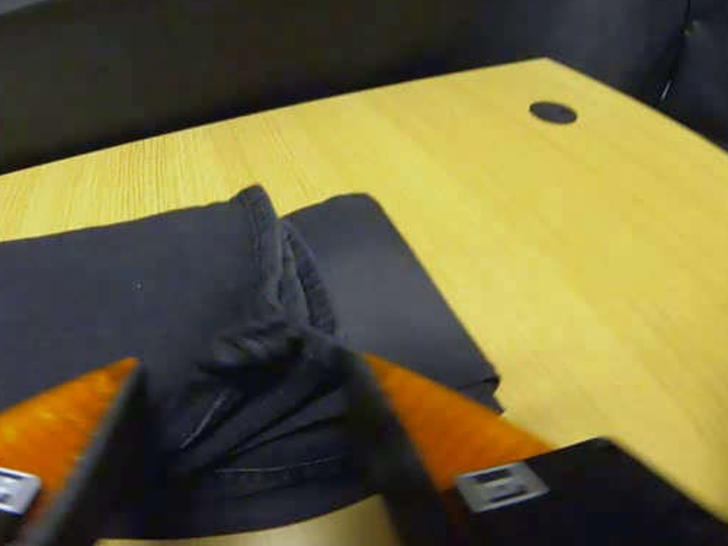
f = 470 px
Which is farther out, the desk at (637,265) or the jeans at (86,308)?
desk

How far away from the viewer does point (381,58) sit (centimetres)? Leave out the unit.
44.9

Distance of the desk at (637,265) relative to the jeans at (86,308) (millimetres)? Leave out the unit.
327

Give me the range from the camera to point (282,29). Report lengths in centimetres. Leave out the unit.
38.0

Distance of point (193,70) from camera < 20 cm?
No

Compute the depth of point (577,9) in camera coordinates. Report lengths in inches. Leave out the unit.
18.2

